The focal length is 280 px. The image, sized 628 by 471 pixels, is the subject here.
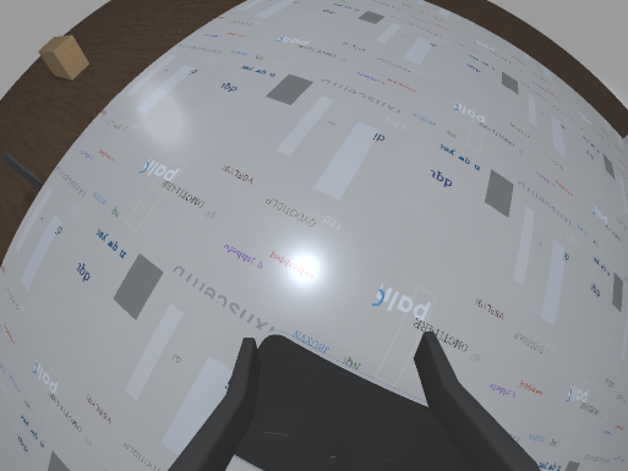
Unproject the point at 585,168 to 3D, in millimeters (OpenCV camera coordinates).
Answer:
(297, -78, 192)

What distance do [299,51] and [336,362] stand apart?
0.250 m

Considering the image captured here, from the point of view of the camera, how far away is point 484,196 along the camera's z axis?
168 millimetres

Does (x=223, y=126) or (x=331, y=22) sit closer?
(x=223, y=126)

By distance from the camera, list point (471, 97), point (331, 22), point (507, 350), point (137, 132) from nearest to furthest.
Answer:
point (507, 350)
point (137, 132)
point (471, 97)
point (331, 22)

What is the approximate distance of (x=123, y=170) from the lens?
0.550 feet

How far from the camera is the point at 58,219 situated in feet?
0.502

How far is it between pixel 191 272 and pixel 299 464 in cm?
11.8

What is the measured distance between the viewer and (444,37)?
0.817 ft

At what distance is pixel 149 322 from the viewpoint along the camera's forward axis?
5.23 inches

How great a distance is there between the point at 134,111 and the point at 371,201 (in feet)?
0.697

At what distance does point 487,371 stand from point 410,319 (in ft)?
0.205

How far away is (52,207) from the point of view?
157mm

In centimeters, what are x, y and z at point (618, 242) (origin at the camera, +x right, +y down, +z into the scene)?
(32.2, 0.3, 16.3)

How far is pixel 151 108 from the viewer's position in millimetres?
190

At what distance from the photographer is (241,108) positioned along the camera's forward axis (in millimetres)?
188

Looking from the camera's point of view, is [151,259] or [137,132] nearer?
[151,259]
